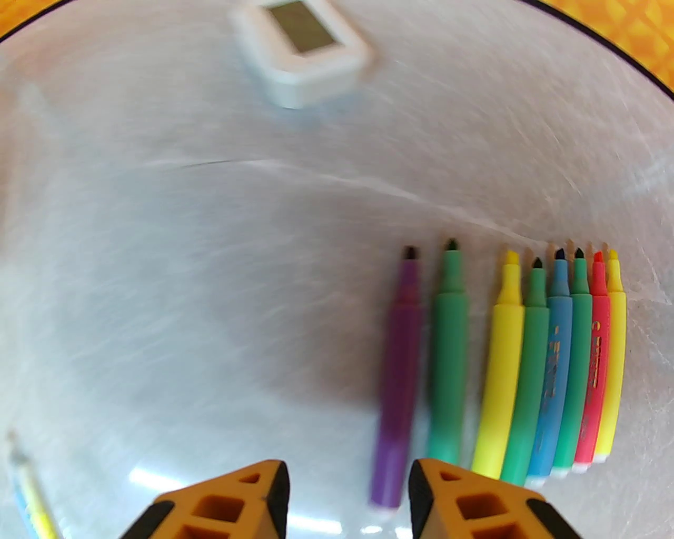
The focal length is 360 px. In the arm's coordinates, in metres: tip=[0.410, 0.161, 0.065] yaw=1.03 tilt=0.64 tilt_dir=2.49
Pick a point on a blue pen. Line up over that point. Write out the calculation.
Blue pen: at (560, 303)
Going straight down, the gripper lands at: (336, 422)
Error right in the image ~ 0.107 m
Error up in the image ~ 0.049 m
Image right, in the arm's axes = (cos(yaw), sin(yaw)) = (cos(1.03), sin(1.03)) = (0.515, 0.857)
Image up, in the arm's axes = (-sin(yaw), cos(yaw)) = (-0.857, 0.515)
Move = error right * image right + error up * image up = 0.107 * (0.515, 0.857) + 0.049 * (-0.857, 0.515) = (0.013, 0.117) m
Goal = tip + move = (0.410, 0.161) + (0.013, 0.117) = (0.423, 0.278) m
Length of the move = sqrt(0.013**2 + 0.117**2) = 0.118 m
Already lined up (within 0.02 m)? 0.118 >= 0.02, so no
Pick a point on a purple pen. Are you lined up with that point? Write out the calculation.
Purple pen: at (403, 339)
Going straight down, the gripper lands at: (336, 422)
Error right in the image ~ 0.027 m
Error up in the image ~ 0.036 m
Image right, in the arm's axes = (cos(yaw), sin(yaw)) = (cos(1.03), sin(1.03)) = (0.515, 0.857)
Image up, in the arm's axes = (-sin(yaw), cos(yaw)) = (-0.857, 0.515)
Move = error right * image right + error up * image up = 0.027 * (0.515, 0.857) + 0.036 * (-0.857, 0.515) = (-0.017, 0.042) m
Goal = tip + move = (0.410, 0.161) + (-0.017, 0.042) = (0.393, 0.203) m
Length of the move = sqrt((-0.017)**2 + 0.042**2) = 0.045 m
Lined up (within 0.02 m)? 0.045 >= 0.02, so no
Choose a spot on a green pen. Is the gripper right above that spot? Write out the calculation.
Green pen: at (450, 309)
Going straight down, the gripper lands at: (336, 422)
Error right in the image ~ 0.048 m
Error up in the image ~ 0.048 m
Image right, in the arm's axes = (cos(yaw), sin(yaw)) = (cos(1.03), sin(1.03)) = (0.515, 0.857)
Image up, in the arm's axes = (-sin(yaw), cos(yaw)) = (-0.857, 0.515)
Move = error right * image right + error up * image up = 0.048 * (0.515, 0.857) + 0.048 * (-0.857, 0.515) = (-0.016, 0.066) m
Goal = tip + move = (0.410, 0.161) + (-0.016, 0.066) = (0.394, 0.227) m
Length of the move = sqrt((-0.016)**2 + 0.066**2) = 0.068 m
Lined up (within 0.02 m)? 0.068 >= 0.02, so no
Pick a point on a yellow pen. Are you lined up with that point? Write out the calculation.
Yellow pen: at (508, 309)
Going straight down, the gripper lands at: (336, 422)
Error right in the image ~ 0.077 m
Error up in the image ~ 0.047 m
Image right, in the arm's axes = (cos(yaw), sin(yaw)) = (cos(1.03), sin(1.03)) = (0.515, 0.857)
Image up, in the arm's axes = (-sin(yaw), cos(yaw)) = (-0.857, 0.515)
Move = error right * image right + error up * image up = 0.077 * (0.515, 0.857) + 0.047 * (-0.857, 0.515) = (-0.001, 0.090) m
Goal = tip + move = (0.410, 0.161) + (-0.001, 0.090) = (0.409, 0.251) m
Length of the move = sqrt((-0.001)**2 + 0.090**2) = 0.090 m
Lined up (within 0.02 m)? 0.090 >= 0.02, so no
